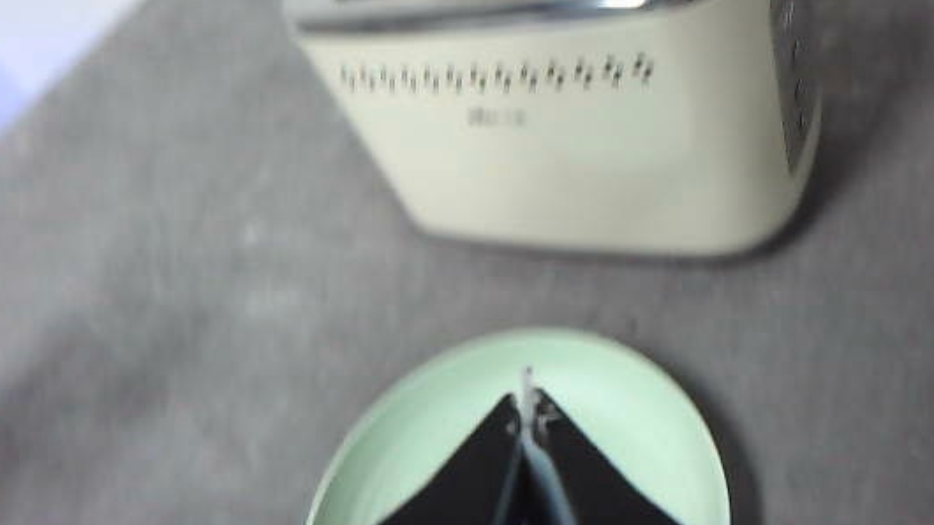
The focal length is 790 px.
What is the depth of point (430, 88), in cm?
38.1
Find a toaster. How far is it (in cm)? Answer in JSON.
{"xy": [621, 103], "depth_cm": 34.9}
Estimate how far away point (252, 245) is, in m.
0.579
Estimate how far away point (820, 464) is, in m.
0.349
